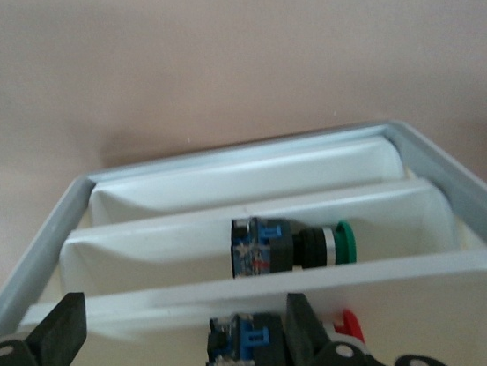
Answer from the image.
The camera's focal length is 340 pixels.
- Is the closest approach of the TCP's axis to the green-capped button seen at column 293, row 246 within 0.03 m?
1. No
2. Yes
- 1. No
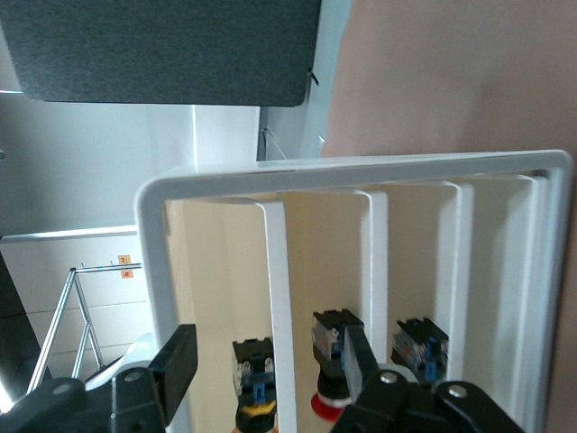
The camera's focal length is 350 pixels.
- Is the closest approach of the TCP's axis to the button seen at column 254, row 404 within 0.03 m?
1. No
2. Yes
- 1. No
